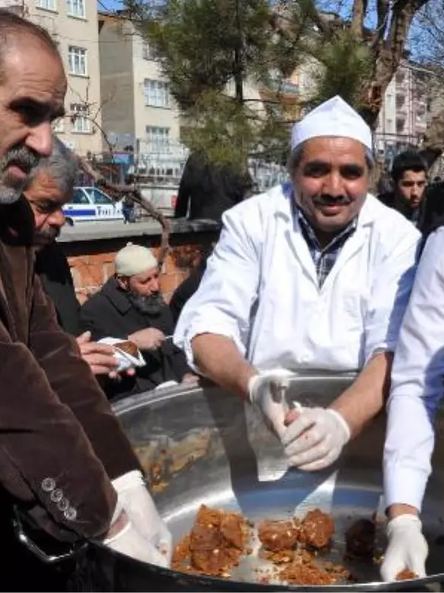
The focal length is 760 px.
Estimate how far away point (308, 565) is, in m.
1.66
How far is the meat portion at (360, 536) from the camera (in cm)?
170.4
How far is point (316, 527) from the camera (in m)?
1.75
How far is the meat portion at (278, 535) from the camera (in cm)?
174.6
